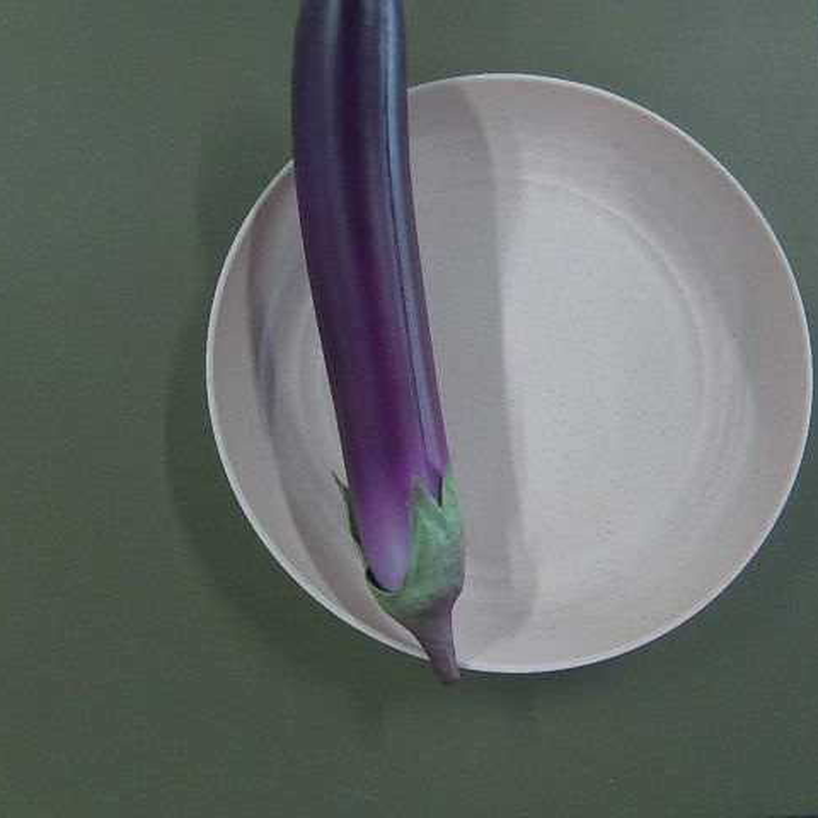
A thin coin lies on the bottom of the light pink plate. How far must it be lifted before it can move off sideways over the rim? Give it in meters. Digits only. 0.025
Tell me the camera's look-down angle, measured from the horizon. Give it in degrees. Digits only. 82
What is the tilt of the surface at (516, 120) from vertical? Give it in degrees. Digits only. 50
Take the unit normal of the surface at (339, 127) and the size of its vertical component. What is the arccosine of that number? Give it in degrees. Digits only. 9
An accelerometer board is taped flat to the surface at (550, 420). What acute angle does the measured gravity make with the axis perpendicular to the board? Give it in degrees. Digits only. 1
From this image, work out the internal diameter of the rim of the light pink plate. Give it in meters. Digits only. 0.219
